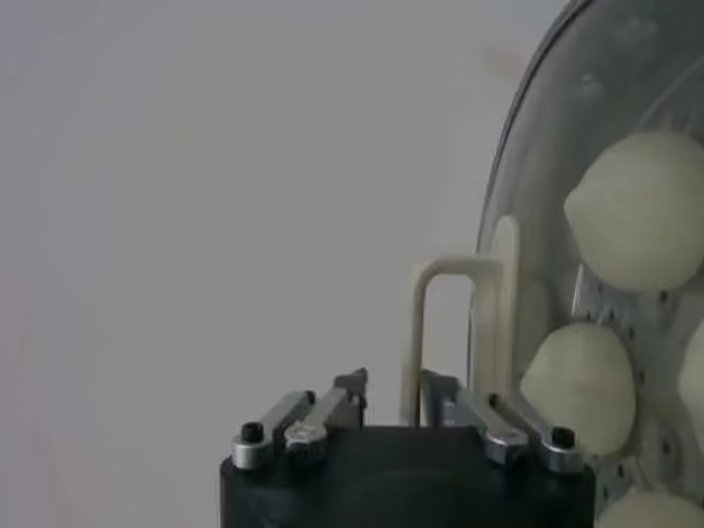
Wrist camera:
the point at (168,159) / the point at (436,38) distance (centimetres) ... 36.6
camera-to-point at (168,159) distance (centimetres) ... 59.2
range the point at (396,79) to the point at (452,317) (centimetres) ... 30.0
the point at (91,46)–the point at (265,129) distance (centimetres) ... 25.2
